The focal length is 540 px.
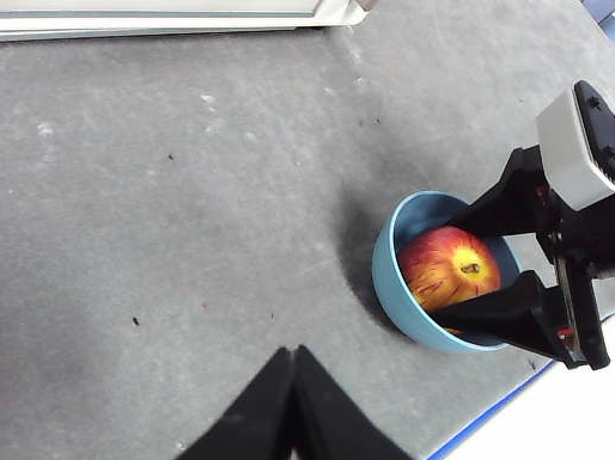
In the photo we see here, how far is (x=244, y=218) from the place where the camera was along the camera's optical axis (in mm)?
382

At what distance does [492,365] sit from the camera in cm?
43.1

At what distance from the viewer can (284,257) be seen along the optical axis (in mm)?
383

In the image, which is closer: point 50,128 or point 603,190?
point 603,190

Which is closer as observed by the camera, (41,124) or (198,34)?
(41,124)

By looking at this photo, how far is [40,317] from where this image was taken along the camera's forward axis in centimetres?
28.6

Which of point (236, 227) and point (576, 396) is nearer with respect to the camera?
point (236, 227)

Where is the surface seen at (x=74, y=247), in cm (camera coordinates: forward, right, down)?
(31.3, -13.5, 1.0)

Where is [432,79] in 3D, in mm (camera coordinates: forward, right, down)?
(595, 135, -164)

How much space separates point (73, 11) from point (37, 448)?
26.2cm

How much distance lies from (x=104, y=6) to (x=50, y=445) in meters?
0.269

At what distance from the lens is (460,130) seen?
573mm

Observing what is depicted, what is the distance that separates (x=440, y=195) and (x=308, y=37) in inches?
8.68

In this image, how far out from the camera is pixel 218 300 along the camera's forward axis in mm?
342

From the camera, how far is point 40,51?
366mm

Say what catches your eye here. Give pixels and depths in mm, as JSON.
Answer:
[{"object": "bowl", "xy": [387, 268], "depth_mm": 360}]

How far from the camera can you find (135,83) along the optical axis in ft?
1.291

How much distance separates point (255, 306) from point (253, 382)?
255mm
